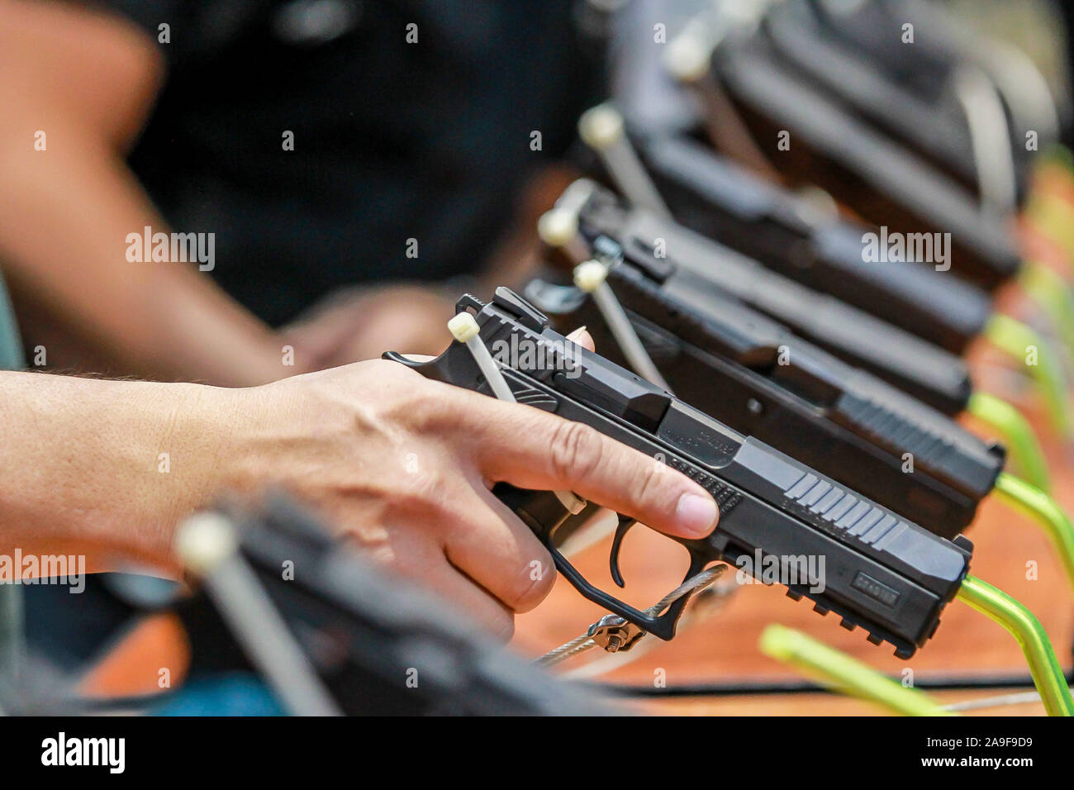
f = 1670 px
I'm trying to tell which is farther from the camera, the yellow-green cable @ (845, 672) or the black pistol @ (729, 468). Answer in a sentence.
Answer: The yellow-green cable is farther.
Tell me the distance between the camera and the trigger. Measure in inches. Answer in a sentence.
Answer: Its depth is about 19.4 inches.
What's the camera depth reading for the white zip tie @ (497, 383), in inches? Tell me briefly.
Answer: Approximately 18.9 inches.
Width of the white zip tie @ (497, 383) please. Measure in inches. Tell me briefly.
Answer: Looks like 0.2 inches.
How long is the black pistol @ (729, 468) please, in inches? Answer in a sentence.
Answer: I'd guess 6.9 inches.
